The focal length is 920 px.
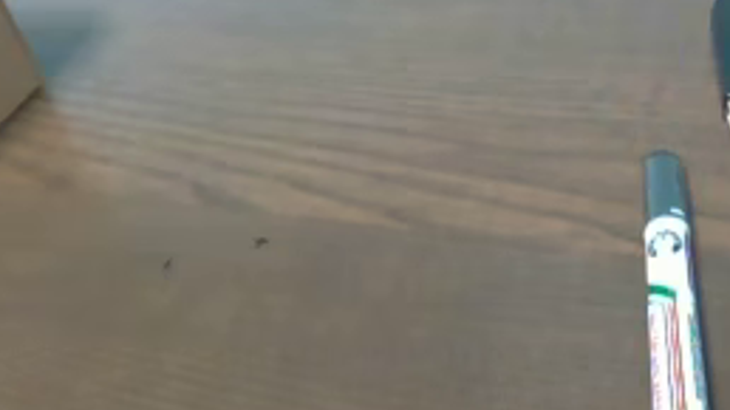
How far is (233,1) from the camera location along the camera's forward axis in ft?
1.766

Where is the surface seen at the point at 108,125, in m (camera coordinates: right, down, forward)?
(-0.124, -0.037, 0.459)

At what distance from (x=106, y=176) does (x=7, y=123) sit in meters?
0.093

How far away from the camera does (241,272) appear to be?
35.3 centimetres

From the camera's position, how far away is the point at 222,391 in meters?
0.307

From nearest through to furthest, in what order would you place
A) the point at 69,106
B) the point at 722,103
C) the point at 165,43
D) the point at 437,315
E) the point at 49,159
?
the point at 437,315
the point at 722,103
the point at 49,159
the point at 69,106
the point at 165,43

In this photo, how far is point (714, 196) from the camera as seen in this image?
13.08 inches

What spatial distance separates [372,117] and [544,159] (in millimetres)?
86

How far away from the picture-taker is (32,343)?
345mm

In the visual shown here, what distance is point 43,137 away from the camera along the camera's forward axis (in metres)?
0.462

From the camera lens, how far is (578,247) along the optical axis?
0.327m

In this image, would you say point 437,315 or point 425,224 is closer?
point 437,315

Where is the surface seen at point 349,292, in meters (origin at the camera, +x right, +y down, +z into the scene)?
(-0.005, 0.032, 0.332)

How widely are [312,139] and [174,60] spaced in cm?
12.4

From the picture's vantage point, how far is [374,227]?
358mm

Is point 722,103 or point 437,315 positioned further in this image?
point 722,103

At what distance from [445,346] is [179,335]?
9.9 cm

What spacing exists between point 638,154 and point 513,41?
109mm

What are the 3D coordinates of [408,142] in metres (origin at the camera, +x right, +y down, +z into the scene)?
(0.019, -0.026, 0.396)

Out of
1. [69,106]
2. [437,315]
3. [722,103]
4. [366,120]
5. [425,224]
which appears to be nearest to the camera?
[437,315]

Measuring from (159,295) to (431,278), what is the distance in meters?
0.105

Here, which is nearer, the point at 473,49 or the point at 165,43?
the point at 473,49

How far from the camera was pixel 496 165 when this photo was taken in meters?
0.373
